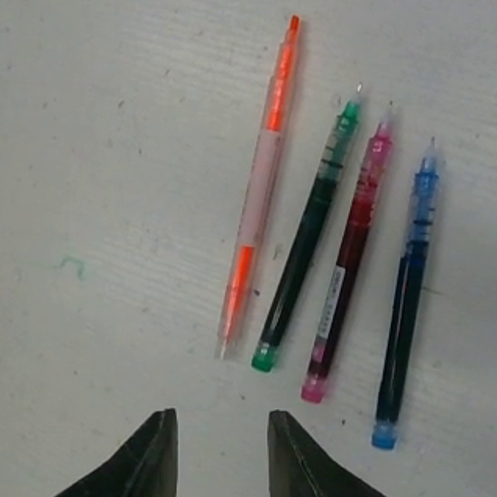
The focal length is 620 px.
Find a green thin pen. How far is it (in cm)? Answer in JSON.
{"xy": [330, 168], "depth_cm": 24.1}
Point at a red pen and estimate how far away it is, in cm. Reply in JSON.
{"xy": [379, 149], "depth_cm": 23.3}
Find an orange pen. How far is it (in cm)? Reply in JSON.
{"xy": [278, 97], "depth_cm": 24.6}
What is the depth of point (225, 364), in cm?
27.9
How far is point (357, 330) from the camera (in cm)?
25.3
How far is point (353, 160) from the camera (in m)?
0.24
